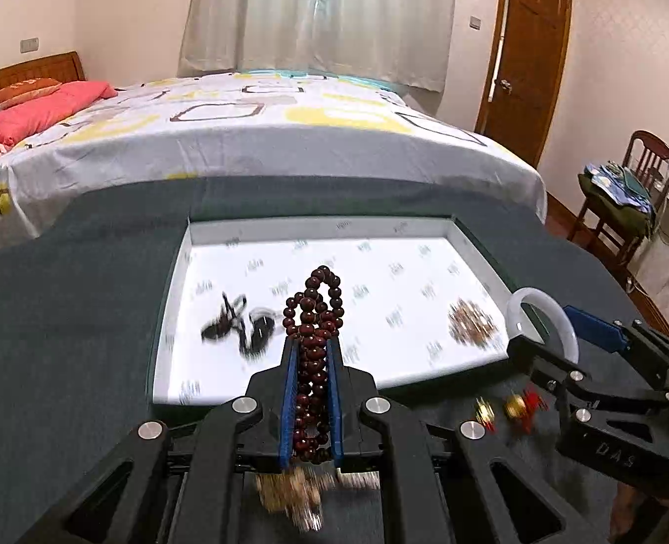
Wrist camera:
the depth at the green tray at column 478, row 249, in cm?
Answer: ~33.3 cm
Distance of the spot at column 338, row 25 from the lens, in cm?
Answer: ~134.5 cm
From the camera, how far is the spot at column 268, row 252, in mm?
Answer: ~321 mm
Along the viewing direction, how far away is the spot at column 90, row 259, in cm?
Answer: ~27.2 cm
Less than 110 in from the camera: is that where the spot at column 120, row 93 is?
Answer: yes
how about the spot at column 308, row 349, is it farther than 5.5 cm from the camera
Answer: yes
